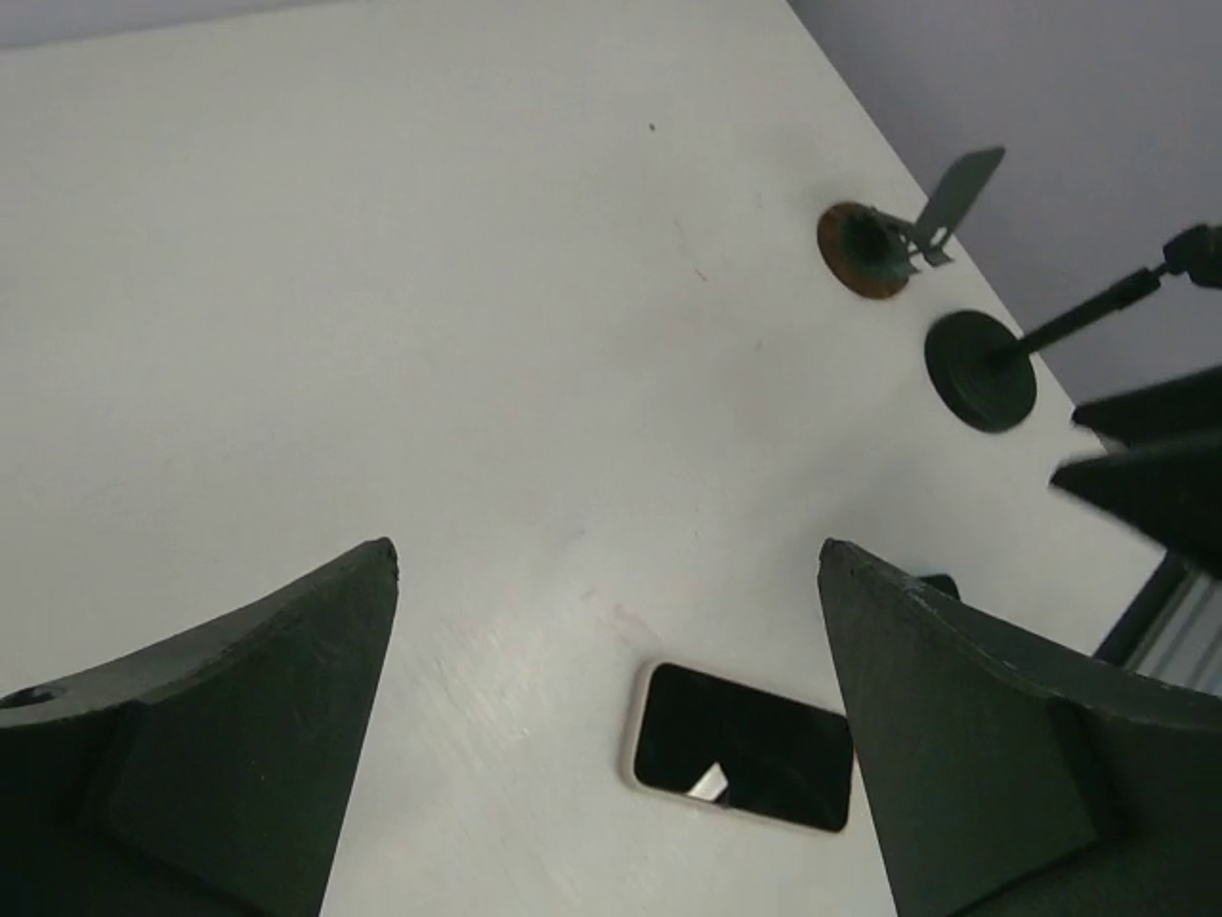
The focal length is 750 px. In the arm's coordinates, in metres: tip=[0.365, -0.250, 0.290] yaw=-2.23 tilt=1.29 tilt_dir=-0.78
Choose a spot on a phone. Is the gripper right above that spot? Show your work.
Phone: at (722, 744)
Where the gripper would land: (405, 687)
Offset right in the picture ≈ 0.181 m
Offset up in the picture ≈ -0.026 m
Picture right, in the arm's axes = (cos(yaw), sin(yaw)) = (cos(-2.23), sin(-2.23)) = (-0.612, -0.790)
Picture up, in the arm's axes = (-sin(yaw), cos(yaw)) = (0.790, -0.612)
Move = offset right × picture right + offset up × picture up = 0.181 × (-0.612, -0.790) + (-0.026) × (0.790, -0.612) = (-0.131, -0.127) m
Target = tip + move = (0.365, -0.250) + (-0.131, -0.127) = (0.234, -0.377) m
Distance to move = √((-0.131)² + (-0.127)²) = 0.182 m
Lined up (within 0.02 m)? 0.182 ≥ 0.02, so no
